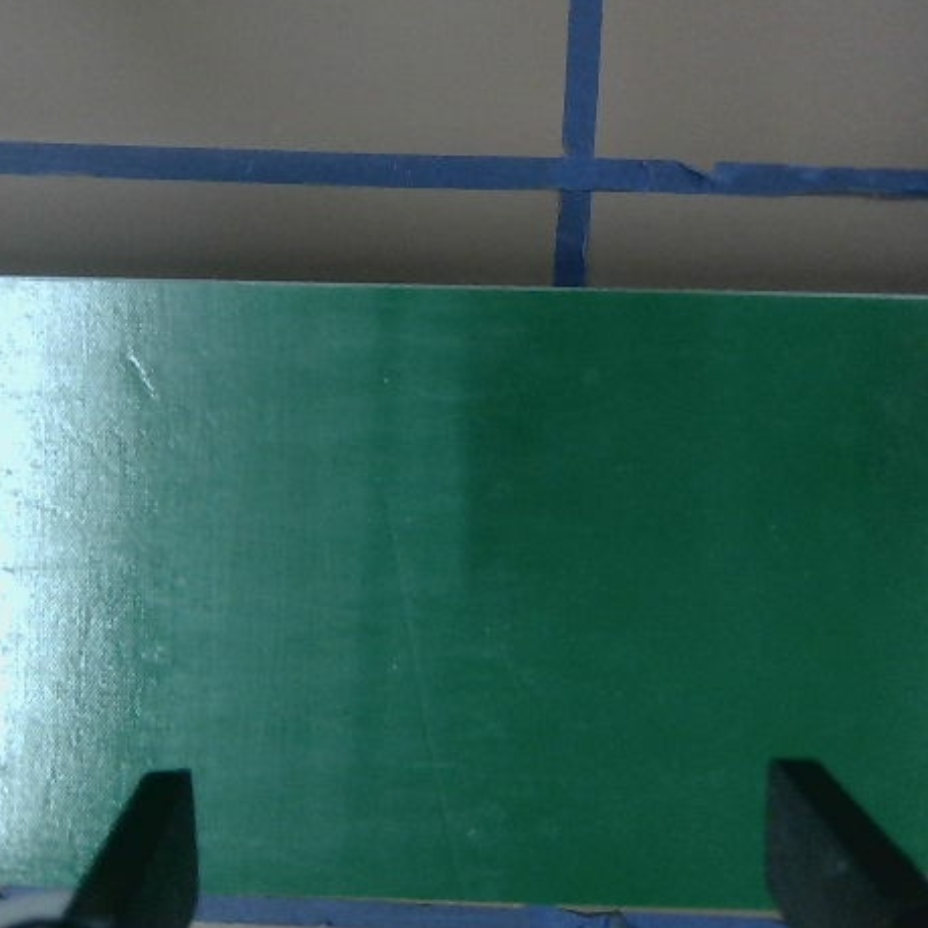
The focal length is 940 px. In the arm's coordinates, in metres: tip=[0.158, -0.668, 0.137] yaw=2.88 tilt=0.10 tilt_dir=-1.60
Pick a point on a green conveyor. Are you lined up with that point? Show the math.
Green conveyor: pixel (478, 581)
Spot straight below the gripper: (460, 676)
Gap right in the image ≈ 0.005 m
Gap up in the image ≈ 0.023 m
Image right, in the arm's axes = (cos(yaw), sin(yaw)) = (cos(2.88), sin(2.88)) = (-0.966, 0.259)
Image up, in the arm's axes = (-sin(yaw), cos(yaw)) = (-0.259, -0.966)
Move = gap right × image right + gap up × image up = 0.005 × (-0.966, 0.259) + 0.023 × (-0.259, -0.966) = (-0.011, -0.021) m
New position = tip + move = (0.158, -0.668) + (-0.011, -0.021) = (0.147, -0.689) m
Length of the move = √((-0.011)² + (-0.021)²) = 0.024 m
Lined up (within 0.02 m)? 0.024 ≥ 0.02, so no
